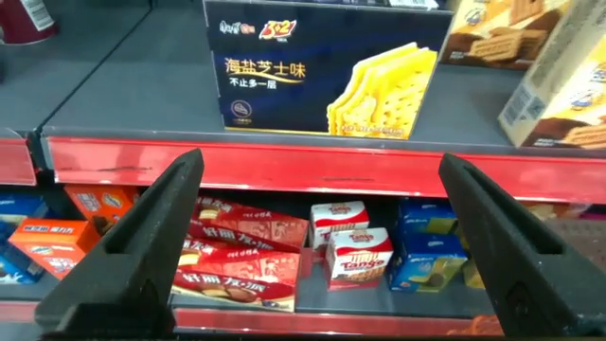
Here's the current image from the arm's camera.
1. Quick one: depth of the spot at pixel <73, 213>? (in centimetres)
Roughly 64.3 cm
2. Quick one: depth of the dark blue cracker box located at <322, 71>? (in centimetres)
Roughly 23.0 cm
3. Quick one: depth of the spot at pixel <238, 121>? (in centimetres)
Roughly 26.9 cm
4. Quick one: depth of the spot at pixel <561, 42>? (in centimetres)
Roughly 22.4 cm
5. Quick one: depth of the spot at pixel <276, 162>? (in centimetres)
Roughly 27.1 cm
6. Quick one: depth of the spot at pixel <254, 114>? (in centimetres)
Roughly 26.2 cm
